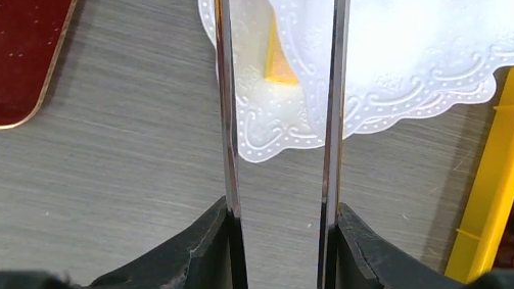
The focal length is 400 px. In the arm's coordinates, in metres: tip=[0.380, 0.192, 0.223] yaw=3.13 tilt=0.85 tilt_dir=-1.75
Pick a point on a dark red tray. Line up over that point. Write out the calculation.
Dark red tray: pixel (13, 43)
Spot straight below the gripper: (244, 171)
Gap right in the picture ≈ -0.177 m
Gap up in the picture ≈ 0.100 m
Picture right, in the arm's axes = (cos(yaw), sin(yaw)) = (cos(3.13), sin(3.13)) = (-1.000, 0.012)
Picture up, in the arm's axes = (-sin(yaw), cos(yaw)) = (-0.012, -1.000)
Move = gap right × picture right + gap up × picture up = -0.177 × (-1.000, 0.012) + 0.100 × (-0.012, -1.000) = (0.176, -0.102) m
Goal = tip + move = (0.380, 0.192) + (0.176, -0.102) = (0.556, 0.090) m
Length of the move = √(0.176² + (-0.102)²) = 0.203 m
Lined up already (within 0.02 m)? 0.203 ≥ 0.02, so no
